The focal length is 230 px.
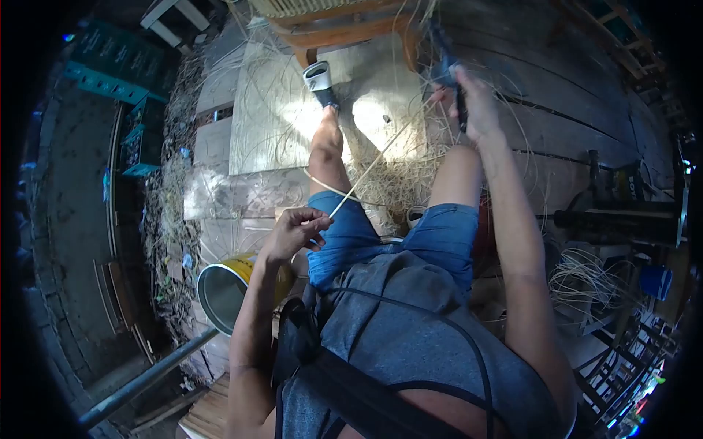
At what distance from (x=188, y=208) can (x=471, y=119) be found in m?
1.37

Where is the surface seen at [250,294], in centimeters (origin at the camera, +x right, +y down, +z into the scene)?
(-18.2, 12.2, 32.6)

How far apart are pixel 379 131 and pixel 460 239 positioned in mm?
595

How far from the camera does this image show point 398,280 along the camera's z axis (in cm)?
36.3

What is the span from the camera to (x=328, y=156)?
54.7cm

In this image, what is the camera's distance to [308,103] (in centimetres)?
90.1

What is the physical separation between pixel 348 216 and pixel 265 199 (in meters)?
0.59

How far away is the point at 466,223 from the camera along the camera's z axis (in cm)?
46.4

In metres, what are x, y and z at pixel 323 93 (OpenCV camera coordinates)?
(-0.146, -0.500, 0.779)

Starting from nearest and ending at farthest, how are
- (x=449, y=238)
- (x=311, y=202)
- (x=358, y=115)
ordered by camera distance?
(x=449, y=238)
(x=311, y=202)
(x=358, y=115)

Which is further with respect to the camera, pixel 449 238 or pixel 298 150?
pixel 298 150

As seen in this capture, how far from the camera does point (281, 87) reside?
0.91 metres

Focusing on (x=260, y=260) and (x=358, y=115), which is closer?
(x=260, y=260)

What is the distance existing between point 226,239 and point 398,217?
0.84 m

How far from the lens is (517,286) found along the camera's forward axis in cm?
26.6

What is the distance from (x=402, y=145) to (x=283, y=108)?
0.58m

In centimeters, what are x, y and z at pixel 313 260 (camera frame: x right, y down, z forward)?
(-11.7, 9.9, 54.3)

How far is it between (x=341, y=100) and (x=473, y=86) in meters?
0.74

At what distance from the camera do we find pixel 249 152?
3.107ft

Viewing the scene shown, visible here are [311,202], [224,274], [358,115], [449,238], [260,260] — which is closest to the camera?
[260,260]

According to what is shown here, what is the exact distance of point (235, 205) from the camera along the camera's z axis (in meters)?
0.98

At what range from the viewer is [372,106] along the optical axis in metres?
0.87
